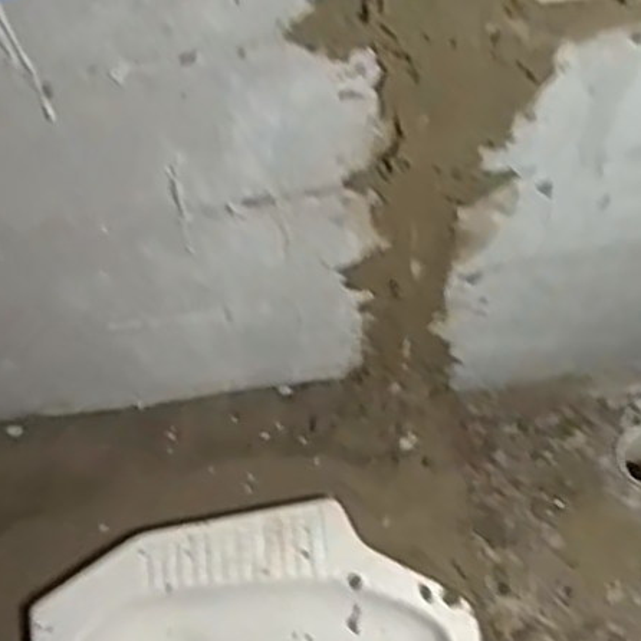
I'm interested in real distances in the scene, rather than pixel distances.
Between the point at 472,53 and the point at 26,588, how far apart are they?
810 millimetres

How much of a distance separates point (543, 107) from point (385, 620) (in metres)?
0.647

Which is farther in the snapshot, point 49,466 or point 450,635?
point 49,466

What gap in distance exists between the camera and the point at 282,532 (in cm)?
116.0

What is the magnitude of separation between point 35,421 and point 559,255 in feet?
2.153

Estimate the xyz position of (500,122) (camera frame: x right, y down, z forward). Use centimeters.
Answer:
(13.7, -14.8, 76.8)

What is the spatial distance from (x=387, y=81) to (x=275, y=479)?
62.2cm

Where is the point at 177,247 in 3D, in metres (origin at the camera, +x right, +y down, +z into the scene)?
(-0.121, -0.061, 0.886)

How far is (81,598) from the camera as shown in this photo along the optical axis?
1.135 m

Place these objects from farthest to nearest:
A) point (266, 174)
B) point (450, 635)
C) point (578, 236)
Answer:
point (450, 635) > point (578, 236) > point (266, 174)

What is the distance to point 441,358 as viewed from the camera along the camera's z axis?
4.068ft

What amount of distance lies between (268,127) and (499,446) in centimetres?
84.6

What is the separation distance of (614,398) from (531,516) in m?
0.215

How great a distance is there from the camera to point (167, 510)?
1202mm

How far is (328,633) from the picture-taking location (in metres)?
1.156

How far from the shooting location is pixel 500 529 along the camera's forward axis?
1.415 m

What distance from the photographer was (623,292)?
3.732 ft

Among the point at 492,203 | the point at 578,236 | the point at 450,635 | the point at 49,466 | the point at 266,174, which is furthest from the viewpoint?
the point at 49,466

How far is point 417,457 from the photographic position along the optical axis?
1.204 meters

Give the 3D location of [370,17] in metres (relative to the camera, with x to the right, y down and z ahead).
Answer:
(0.032, -0.184, 0.637)

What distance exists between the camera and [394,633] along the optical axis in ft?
3.737

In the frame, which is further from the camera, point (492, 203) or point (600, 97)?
point (492, 203)
